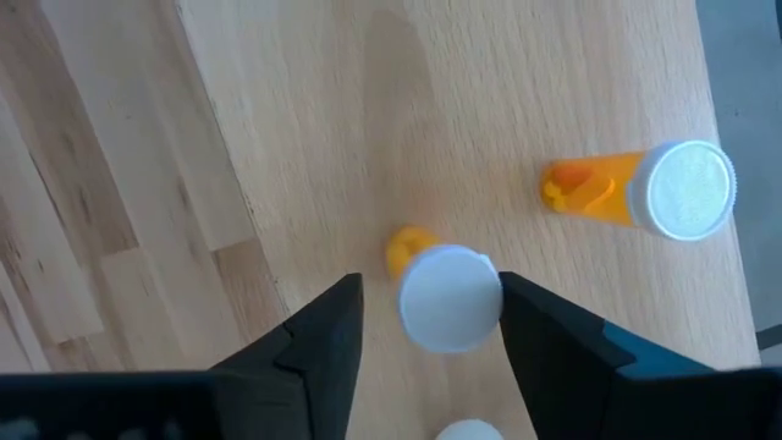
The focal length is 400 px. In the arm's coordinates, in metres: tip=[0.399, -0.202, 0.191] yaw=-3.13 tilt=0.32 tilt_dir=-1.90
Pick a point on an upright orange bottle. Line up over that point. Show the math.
Upright orange bottle: pixel (440, 291)
Where the gripper would land: (436, 287)
Error right in the image ≈ -0.003 m
Error up in the image ≈ 0.003 m
Image right, in the arm's axes = (cos(yaw), sin(yaw)) = (cos(-3.13), sin(-3.13)) = (-1.000, -0.012)
Image up, in the arm's axes = (-sin(yaw), cos(yaw)) = (0.012, -1.000)
Move = error right * image right + error up * image up = -0.003 * (-1.000, -0.012) + 0.003 * (0.012, -1.000) = (0.003, -0.003) m
Target = tip + move = (0.399, -0.202) + (0.003, -0.003) = (0.402, -0.205) m
Length of the move = sqrt(0.003^2 + (-0.003)^2) = 0.004 m
Lined up to begin with (within 0.02 m)? 0.004 < 0.02, so yes
